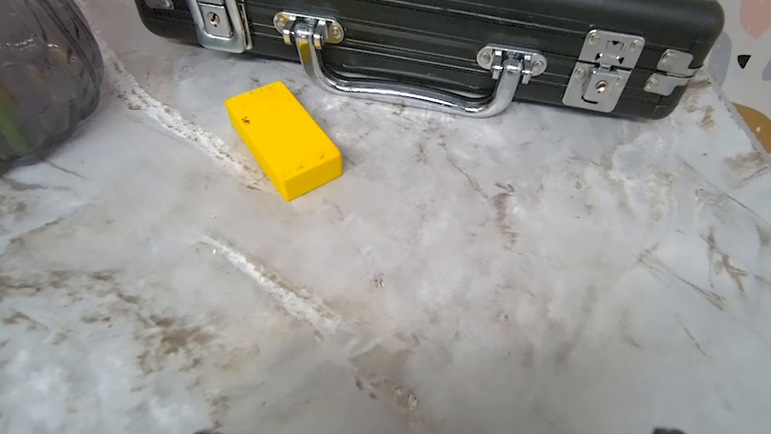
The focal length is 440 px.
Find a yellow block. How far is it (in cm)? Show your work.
Pixel: (297, 154)
Opposite edges: (255, 157), (311, 118)
Size in the image = sqrt((311 - 255)^2 + (157 - 118)^2) = 68 px
Actual size: about 3.1 cm
Depth = focal length * actual size / size in the image = 440 * 3.1 / 68 = 20.1 cm
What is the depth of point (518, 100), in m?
0.264
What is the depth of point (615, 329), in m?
0.184
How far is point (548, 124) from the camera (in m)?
0.256
